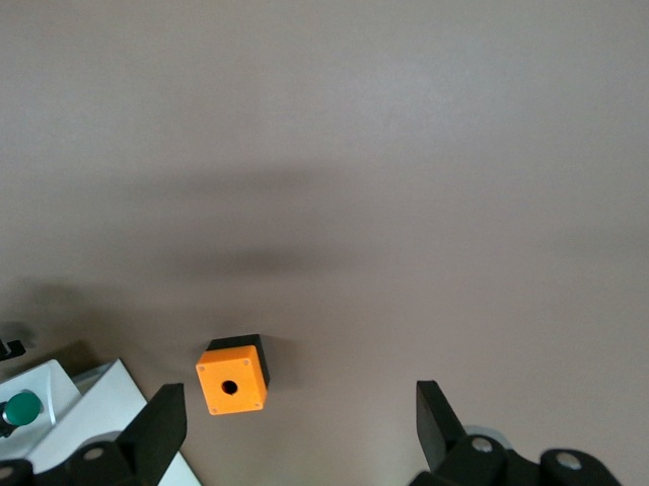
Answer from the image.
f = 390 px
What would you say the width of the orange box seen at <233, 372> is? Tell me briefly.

I'd say 8.9 centimetres.

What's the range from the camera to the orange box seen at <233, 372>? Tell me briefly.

It's 49.7 centimetres away.

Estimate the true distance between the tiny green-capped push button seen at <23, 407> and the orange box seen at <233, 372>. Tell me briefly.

Somewhere around 23.0 centimetres.

